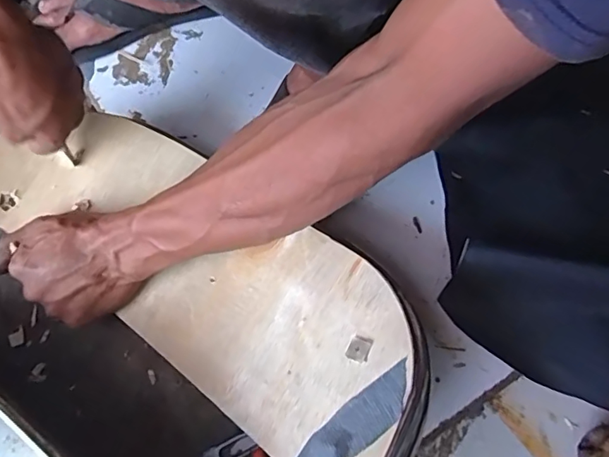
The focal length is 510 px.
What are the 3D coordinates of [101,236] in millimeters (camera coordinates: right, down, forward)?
(-159, 6, 385)

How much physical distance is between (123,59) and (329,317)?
14.48 inches

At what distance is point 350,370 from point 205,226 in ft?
0.466

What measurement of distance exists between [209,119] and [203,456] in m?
0.319

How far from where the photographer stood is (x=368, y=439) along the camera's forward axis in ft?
1.033

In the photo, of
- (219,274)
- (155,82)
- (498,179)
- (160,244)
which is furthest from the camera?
(155,82)

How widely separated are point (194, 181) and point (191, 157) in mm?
118

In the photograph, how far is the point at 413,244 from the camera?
46.1cm

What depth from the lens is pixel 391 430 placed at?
1.014 feet

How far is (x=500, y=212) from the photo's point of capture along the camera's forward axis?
0.462 meters

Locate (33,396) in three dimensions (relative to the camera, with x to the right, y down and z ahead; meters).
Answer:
(-0.230, 0.142, 0.403)

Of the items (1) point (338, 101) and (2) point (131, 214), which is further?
(2) point (131, 214)

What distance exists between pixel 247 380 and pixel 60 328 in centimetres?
18.5

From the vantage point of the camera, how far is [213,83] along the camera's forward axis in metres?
0.532

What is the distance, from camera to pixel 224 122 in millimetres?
516

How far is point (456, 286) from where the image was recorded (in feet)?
1.424

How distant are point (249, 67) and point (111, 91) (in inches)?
5.87

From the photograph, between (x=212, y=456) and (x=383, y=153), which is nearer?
(x=383, y=153)

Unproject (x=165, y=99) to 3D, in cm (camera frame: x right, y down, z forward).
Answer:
(-14.6, -13.4, 52.5)

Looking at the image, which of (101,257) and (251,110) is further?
(251,110)

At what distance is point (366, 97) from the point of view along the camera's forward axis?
0.263 m

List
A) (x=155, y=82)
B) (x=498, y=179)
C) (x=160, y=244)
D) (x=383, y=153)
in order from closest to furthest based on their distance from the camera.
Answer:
(x=383, y=153)
(x=160, y=244)
(x=498, y=179)
(x=155, y=82)

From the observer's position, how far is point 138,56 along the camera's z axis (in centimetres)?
54.8
